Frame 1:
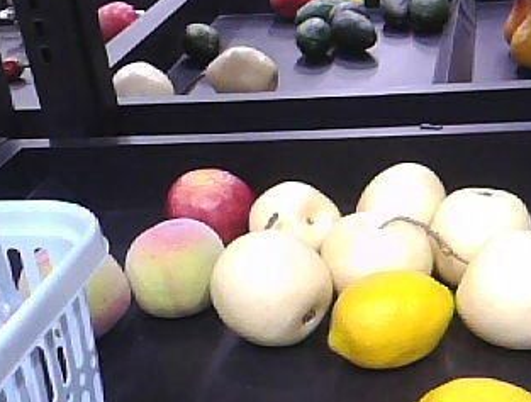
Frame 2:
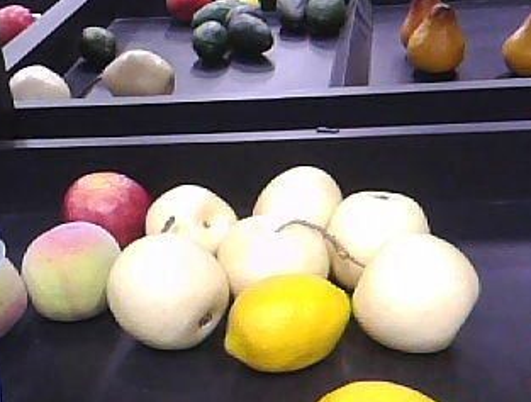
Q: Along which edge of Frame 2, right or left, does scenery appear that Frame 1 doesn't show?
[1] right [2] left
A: 1
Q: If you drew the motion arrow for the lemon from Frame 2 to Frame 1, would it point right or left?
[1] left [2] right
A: 2
